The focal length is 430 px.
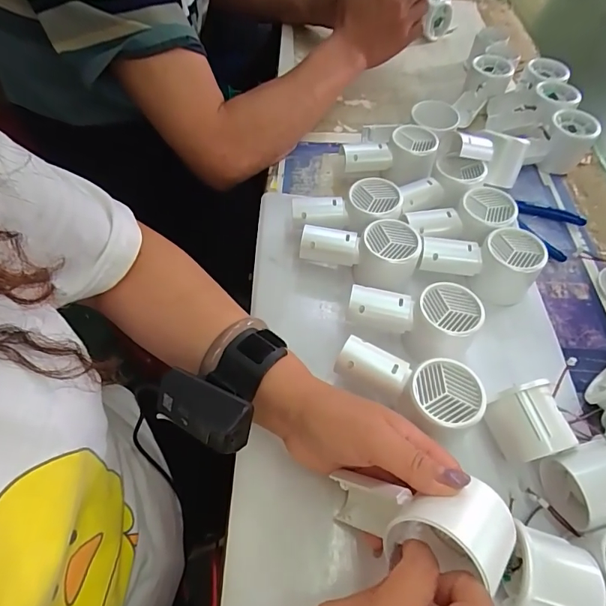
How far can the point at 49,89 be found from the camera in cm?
53.3

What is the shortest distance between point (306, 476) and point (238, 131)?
364mm

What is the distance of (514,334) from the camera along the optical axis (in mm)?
412

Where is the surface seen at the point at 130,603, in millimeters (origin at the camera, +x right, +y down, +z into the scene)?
(-133, 231, 329)

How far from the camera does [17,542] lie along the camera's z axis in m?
0.199

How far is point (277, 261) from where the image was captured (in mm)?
448

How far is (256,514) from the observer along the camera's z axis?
32.0 cm

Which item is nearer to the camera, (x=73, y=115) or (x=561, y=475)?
(x=561, y=475)

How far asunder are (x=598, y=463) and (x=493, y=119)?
0.456m

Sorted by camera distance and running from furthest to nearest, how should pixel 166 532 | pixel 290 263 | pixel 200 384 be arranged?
1. pixel 290 263
2. pixel 166 532
3. pixel 200 384

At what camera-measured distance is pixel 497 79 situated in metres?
0.582

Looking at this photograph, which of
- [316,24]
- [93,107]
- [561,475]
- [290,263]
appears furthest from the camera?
[316,24]

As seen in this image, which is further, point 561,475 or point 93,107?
point 93,107

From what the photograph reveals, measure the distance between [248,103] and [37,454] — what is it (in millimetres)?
424

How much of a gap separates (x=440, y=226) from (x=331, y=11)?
0.455 meters

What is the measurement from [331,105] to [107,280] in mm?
402

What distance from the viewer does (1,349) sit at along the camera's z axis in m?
0.202

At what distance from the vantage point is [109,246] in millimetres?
314

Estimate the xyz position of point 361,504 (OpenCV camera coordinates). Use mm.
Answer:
(41, 141, 300)

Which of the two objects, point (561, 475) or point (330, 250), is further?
point (330, 250)

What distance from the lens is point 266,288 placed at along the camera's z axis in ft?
1.426

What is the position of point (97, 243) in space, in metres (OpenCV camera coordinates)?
(-0.147, -0.043, 0.307)

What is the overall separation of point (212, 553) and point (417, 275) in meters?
0.666
